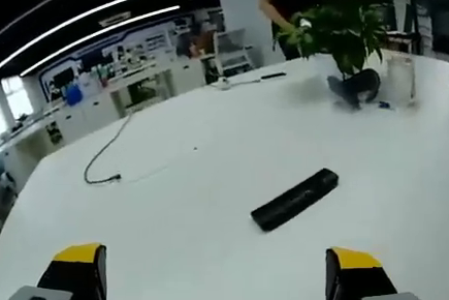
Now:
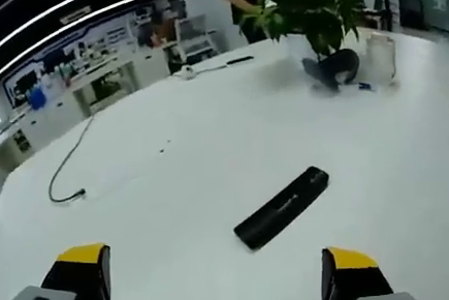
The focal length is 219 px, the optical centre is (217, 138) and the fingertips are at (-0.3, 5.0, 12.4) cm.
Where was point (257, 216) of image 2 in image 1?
[272, 204]
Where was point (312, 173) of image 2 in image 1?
[324, 174]
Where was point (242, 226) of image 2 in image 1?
[258, 211]
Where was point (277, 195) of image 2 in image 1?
[292, 188]
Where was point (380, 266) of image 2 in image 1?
[383, 266]
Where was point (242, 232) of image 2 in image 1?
[257, 216]
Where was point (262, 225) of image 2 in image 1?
[276, 212]
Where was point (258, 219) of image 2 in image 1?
[273, 207]
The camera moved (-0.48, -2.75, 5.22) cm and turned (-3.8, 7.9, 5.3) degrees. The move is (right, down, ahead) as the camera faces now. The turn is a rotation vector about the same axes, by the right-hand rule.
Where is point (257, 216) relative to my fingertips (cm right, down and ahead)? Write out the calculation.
In image 1: (272, 204)
Lens distortion: small
With the camera's turn undone = (272, 204) rotated by (3.8, -7.9, -5.3) degrees = (245, 183)
Disparity in y = 183 − 216 = -33 px
Pixels from centre = 183 − 138 = 45 px
Depth = (focal length × move down − pixels from centre × move ahead) ÷ disparity = (219 × (-2.75) − 45 × 5.22) ÷ (-33) = (-602.25 − 234.9) ÷ (-33) = -837.15 ÷ (-33) = 25.4 cm
Right of the camera ≈ 4.8 cm
Down from the camera ≈ 9.5 cm
From the fingertips = (right, down, depth) − fingertips = (4.8, 9.5, 25.4) − (-0.3, 5.0, 12.4) = (5.1, 4.5, 13.0) cm
Would the fingertips close on that exact spot? no
